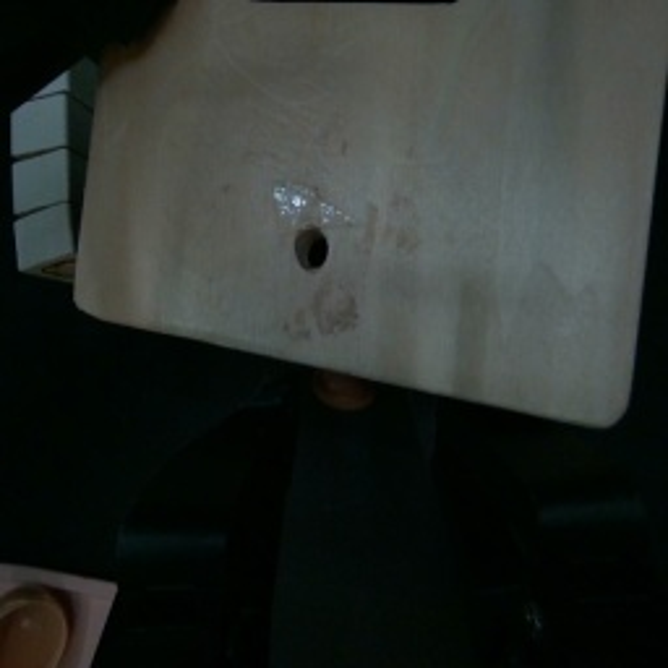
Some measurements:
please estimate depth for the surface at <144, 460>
214 millimetres.
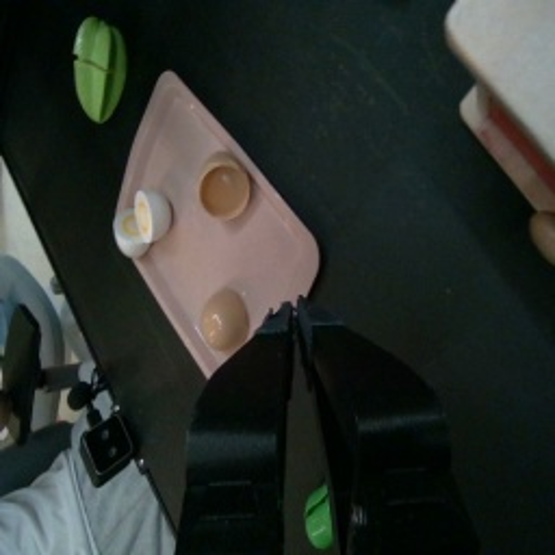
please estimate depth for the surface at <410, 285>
213 millimetres.
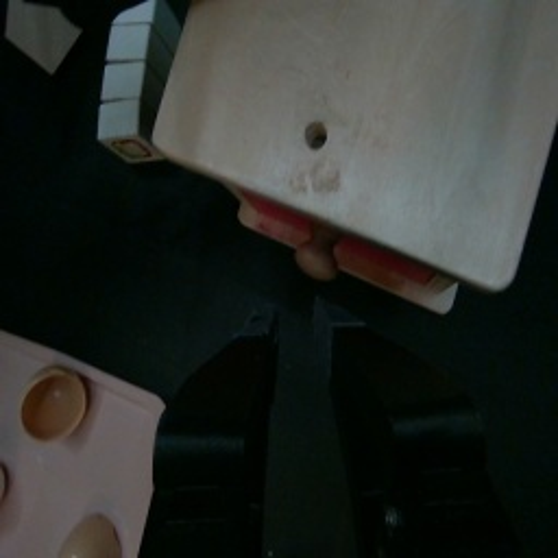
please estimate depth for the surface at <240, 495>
70 millimetres.
